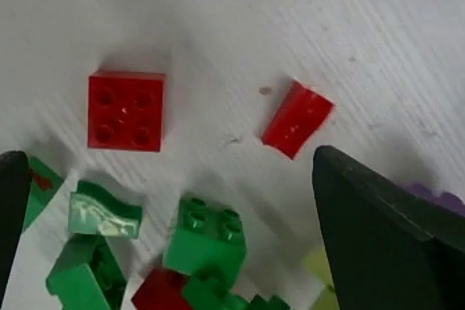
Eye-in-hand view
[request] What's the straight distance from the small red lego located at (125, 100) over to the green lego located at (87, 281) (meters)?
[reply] 0.079
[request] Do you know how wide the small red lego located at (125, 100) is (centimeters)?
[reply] 3.1
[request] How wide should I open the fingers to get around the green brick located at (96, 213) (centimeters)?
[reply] 2.0
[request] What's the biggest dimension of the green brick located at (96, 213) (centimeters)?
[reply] 3.4
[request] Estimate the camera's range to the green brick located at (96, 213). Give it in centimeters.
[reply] 23.6
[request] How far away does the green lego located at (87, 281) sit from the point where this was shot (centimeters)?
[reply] 22.4
